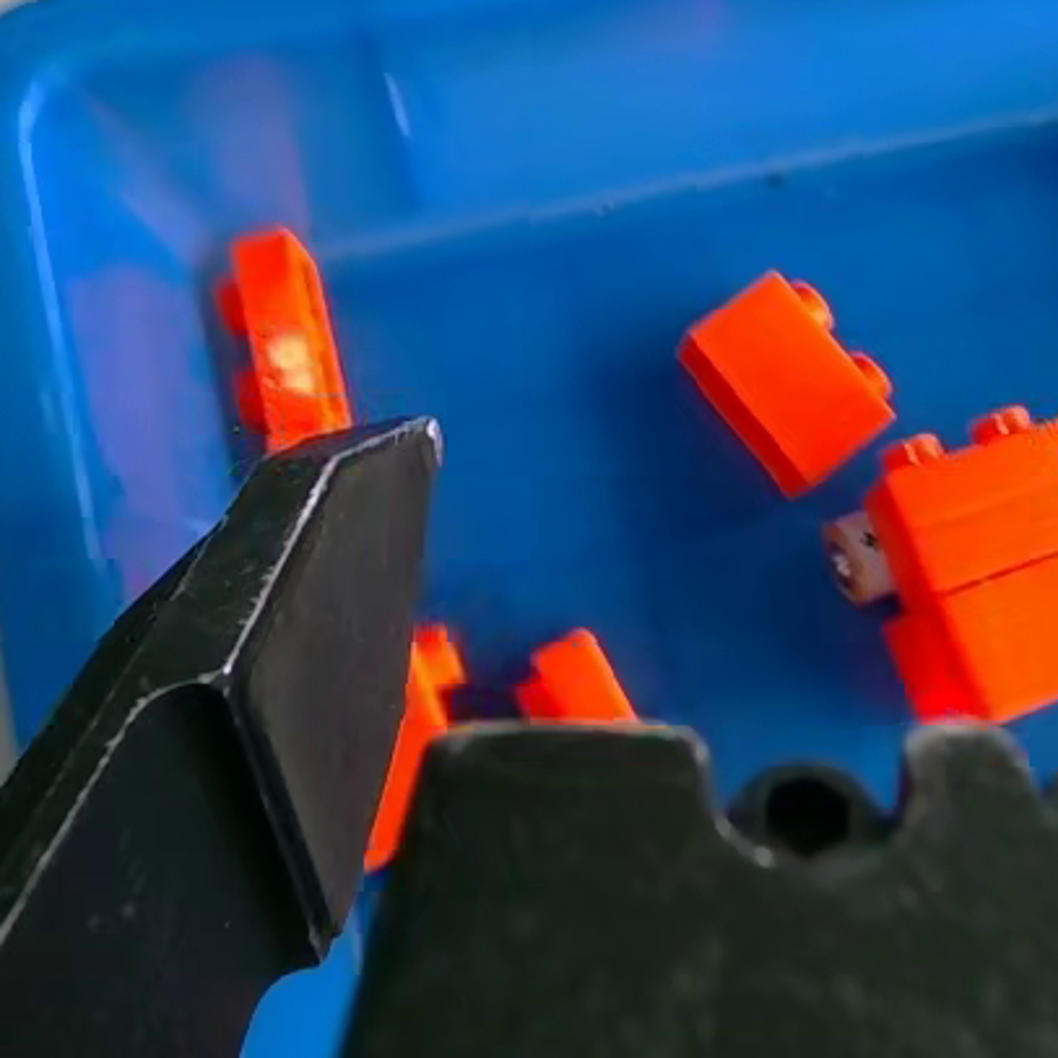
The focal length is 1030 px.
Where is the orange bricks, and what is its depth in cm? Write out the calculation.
Pixel: (781, 375)
Edge pixels: (725, 301), (853, 455)
Size in the image = sqrt((853 - 725)^2 + (455 - 301)^2) = 200 px
Real size: about 3.0 cm
Depth = focal length * real size / size in the image = 1030 * 3.0 / 200 = 15.4 cm
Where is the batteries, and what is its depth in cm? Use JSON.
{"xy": [851, 560], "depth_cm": 16.0}
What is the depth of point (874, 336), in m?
0.18
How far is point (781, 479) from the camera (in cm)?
15.9
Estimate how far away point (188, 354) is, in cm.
14.5
